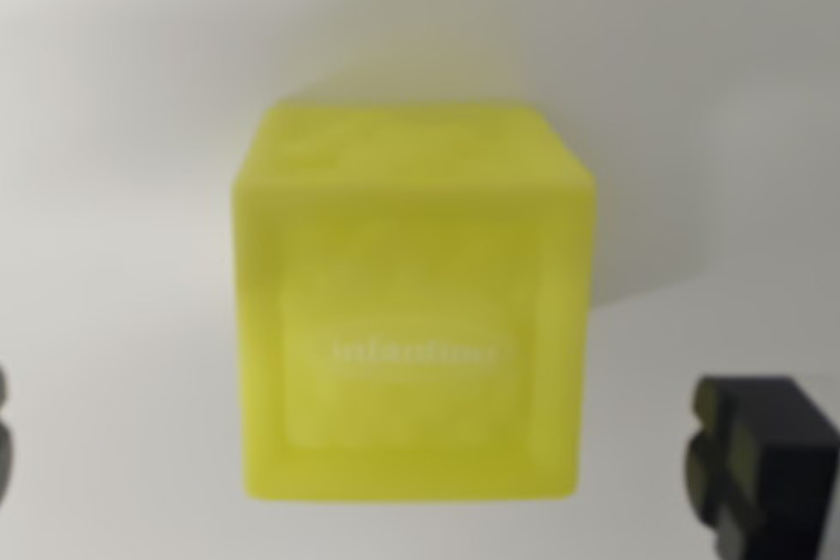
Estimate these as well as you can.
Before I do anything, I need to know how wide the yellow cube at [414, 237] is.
2.1 in.

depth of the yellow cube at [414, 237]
5.1 in.

